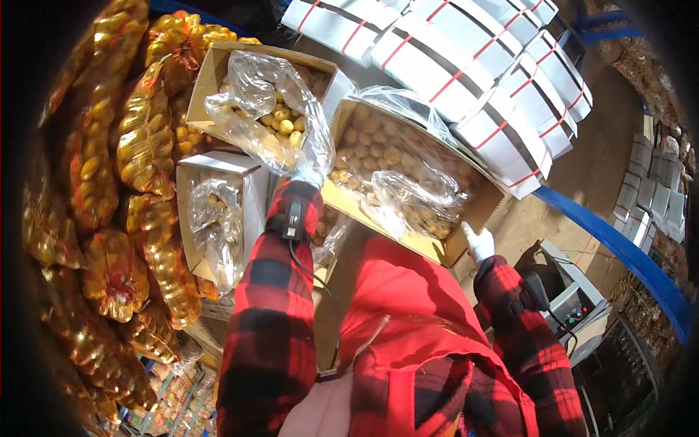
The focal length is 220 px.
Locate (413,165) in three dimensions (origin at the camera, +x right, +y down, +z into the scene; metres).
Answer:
(0.130, -0.168, 0.544)

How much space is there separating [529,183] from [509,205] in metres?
0.506

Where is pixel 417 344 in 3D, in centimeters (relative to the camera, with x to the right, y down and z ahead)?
(6.6, 13.3, 23.6)

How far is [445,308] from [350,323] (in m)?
0.234

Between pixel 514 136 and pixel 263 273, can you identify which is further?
pixel 514 136

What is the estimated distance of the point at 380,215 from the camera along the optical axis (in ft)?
1.731

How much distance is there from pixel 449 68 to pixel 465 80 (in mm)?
67

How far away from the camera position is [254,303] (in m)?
0.257

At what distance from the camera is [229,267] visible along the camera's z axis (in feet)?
2.042

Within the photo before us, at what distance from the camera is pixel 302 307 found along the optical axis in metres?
0.288

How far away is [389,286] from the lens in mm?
557

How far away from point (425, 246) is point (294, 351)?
0.437m

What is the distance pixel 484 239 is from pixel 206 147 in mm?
950

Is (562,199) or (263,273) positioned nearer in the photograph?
(263,273)

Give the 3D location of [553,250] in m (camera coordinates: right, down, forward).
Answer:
(1.186, 0.119, 1.003)

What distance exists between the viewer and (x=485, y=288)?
14.29 inches

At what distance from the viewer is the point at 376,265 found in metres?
0.641

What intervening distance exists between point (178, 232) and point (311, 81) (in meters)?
0.621

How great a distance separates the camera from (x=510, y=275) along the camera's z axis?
13.34 inches

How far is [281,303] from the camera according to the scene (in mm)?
265
